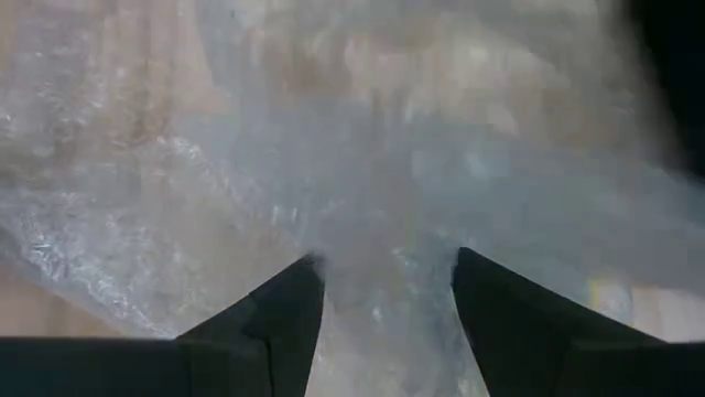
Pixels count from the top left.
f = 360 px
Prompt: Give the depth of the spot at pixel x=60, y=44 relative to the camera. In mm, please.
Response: 185 millimetres.

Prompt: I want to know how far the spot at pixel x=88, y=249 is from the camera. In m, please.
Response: 0.170 metres.

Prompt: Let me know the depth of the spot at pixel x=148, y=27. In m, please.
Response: 0.204 metres.

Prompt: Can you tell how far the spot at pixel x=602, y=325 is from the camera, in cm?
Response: 6.2 centimetres.

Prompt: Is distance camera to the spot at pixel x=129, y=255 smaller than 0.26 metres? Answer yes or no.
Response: Yes.

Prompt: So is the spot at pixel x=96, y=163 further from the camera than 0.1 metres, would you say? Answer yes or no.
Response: Yes.

